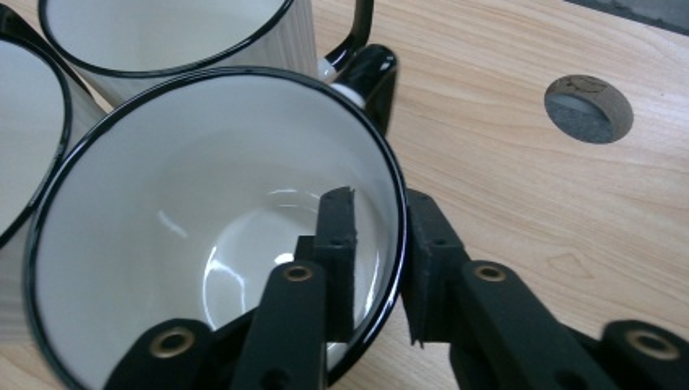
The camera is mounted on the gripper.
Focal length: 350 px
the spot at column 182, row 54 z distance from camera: 16.5 cm
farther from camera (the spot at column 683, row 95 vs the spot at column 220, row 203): the spot at column 683, row 95
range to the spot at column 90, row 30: 12.6 cm
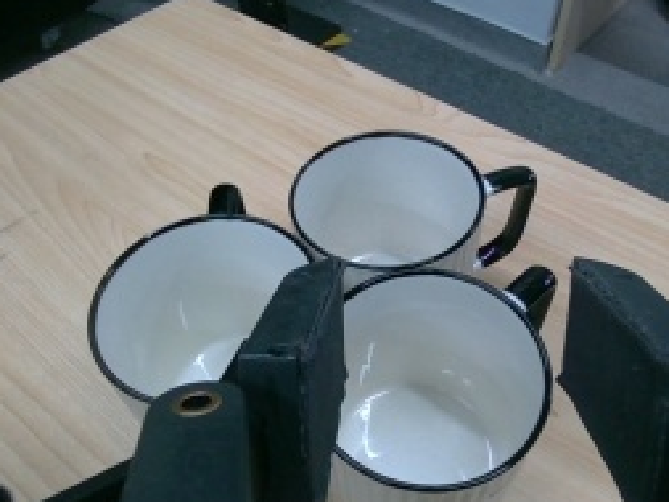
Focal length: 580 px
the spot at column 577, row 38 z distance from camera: 149.0 cm
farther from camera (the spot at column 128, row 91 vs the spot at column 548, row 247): the spot at column 128, row 91
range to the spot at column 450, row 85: 145.4 cm
